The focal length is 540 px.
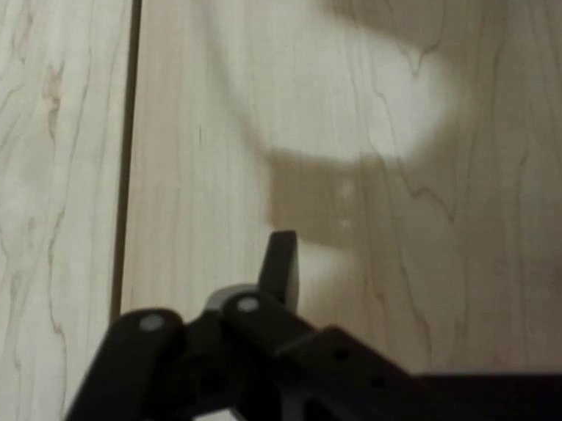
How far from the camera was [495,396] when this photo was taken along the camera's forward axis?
0.285 ft

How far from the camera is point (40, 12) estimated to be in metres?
0.311

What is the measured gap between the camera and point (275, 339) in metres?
0.102

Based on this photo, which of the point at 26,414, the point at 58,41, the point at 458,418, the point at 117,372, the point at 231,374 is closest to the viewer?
the point at 458,418

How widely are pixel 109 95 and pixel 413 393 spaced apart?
0.256 meters

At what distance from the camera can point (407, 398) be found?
0.079 meters

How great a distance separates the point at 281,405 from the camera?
0.325 feet

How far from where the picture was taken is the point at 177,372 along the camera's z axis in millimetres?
111

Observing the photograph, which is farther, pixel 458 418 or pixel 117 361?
pixel 117 361

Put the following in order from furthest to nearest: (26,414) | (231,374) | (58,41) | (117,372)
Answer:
(58,41) → (26,414) → (231,374) → (117,372)

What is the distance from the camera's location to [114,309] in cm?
26.5

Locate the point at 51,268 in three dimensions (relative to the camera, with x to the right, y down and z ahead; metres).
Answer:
(-0.108, 0.028, 0.273)

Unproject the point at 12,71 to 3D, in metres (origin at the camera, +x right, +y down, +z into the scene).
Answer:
(-0.141, -0.074, 0.303)

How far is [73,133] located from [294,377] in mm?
236

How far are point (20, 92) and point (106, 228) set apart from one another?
91 mm

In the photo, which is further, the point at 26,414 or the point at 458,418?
the point at 26,414

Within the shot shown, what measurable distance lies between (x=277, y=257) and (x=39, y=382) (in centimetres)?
17.4

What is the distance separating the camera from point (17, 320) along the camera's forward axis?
0.882 feet

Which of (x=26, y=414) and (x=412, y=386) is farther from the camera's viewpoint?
(x=26, y=414)

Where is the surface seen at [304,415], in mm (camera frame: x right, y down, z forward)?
(4, 37, 97)

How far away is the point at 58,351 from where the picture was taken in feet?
0.861

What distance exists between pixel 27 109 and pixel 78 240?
7.8 cm
